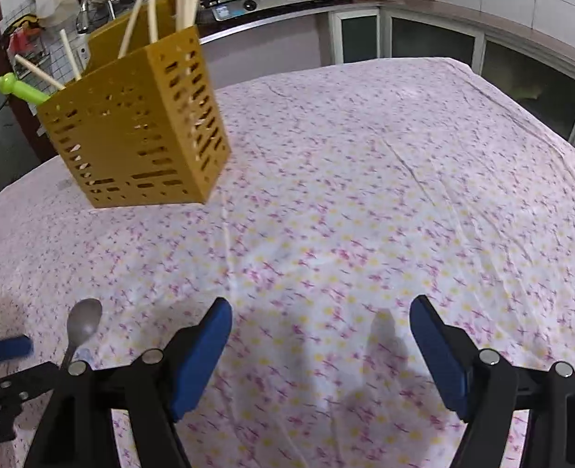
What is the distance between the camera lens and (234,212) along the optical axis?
0.213m

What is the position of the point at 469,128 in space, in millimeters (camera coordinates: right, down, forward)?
(181, -105, 231)

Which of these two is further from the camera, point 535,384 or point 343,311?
point 343,311

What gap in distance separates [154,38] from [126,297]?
202 mm

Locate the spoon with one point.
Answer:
(81, 325)

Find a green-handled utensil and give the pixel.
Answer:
(20, 88)

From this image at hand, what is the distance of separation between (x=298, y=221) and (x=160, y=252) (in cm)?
10.6

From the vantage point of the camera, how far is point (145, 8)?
0.165 metres

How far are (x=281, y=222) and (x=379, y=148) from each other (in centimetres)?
11.1

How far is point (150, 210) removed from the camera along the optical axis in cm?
23.5

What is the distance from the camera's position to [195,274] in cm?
18.3

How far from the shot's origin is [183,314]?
0.166 metres

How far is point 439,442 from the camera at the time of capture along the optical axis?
93 millimetres

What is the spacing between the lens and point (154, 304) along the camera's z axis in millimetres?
174

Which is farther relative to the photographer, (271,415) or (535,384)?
(271,415)

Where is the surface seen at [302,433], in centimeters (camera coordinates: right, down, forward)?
(0.4, 9.5, 11.2)

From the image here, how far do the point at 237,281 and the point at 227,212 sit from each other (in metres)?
0.062

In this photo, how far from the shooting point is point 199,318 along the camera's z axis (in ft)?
0.531

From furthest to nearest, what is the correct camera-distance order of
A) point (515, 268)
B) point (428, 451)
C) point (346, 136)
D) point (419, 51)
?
point (419, 51) > point (346, 136) > point (515, 268) > point (428, 451)

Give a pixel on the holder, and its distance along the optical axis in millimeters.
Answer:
(142,139), 187 millimeters
